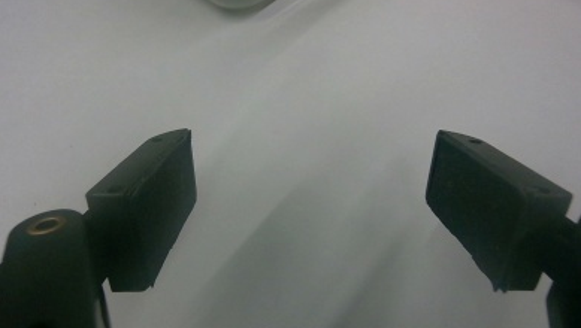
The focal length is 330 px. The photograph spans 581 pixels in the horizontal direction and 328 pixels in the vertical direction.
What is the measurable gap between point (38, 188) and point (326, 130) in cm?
13.1

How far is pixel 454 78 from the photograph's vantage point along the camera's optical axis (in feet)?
0.488

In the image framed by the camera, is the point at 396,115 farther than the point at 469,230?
Yes

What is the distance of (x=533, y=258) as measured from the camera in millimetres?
70

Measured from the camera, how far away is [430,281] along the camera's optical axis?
0.110 m

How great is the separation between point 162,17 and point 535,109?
0.201 m

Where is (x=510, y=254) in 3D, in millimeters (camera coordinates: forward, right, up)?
(72, 49, -20)

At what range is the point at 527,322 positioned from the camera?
10.1cm

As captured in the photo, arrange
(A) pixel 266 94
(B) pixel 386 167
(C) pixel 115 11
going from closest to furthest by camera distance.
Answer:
(B) pixel 386 167, (A) pixel 266 94, (C) pixel 115 11

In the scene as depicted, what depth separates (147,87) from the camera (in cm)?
16.7

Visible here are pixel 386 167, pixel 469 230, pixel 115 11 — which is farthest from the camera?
pixel 115 11

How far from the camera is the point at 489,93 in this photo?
0.143m

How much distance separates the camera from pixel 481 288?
10.7 cm

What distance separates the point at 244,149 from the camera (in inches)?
5.61

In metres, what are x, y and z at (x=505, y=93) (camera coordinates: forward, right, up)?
(0.142, 0.095, 0.031)

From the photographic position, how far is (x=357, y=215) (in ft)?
0.405

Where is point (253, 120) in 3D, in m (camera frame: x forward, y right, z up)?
(0.150, -0.017, 0.020)

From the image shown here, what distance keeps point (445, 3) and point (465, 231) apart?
0.462 feet

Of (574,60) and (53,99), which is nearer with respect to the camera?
(574,60)

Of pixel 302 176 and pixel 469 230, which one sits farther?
pixel 302 176

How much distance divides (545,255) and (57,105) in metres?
0.208

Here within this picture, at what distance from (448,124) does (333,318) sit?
0.092 meters
